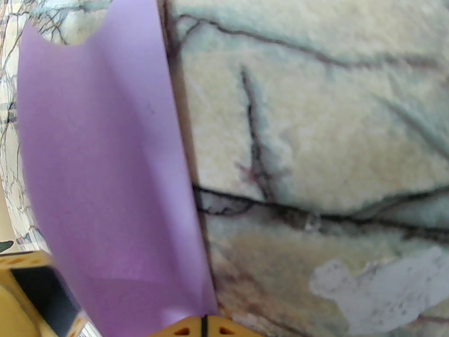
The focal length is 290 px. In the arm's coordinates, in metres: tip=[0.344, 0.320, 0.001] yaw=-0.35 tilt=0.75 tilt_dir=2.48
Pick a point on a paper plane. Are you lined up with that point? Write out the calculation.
Paper plane: pixel (108, 153)
Spot straight below the gripper: (214, 306)
Gap right in the picture ≈ -0.045 m
Gap up in the picture ≈ 0.047 m
Picture right, in the arm's axes = (cos(yaw), sin(yaw)) = (cos(-0.35), sin(-0.35)) = (0.939, -0.343)
Picture up, in the arm's axes = (-sin(yaw), cos(yaw)) = (0.343, 0.939)
Move = gap right * picture right + gap up * picture up = -0.045 * (0.939, -0.343) + 0.047 * (0.343, 0.939) = (-0.026, 0.060) m
Goal = tip + move = (0.344, 0.320) + (-0.026, 0.060) = (0.318, 0.380) m
Length of the move = sqrt((-0.026)^2 + 0.060^2) = 0.065 m
Lined up (within 0.02 m)? 0.065 >= 0.02, so no
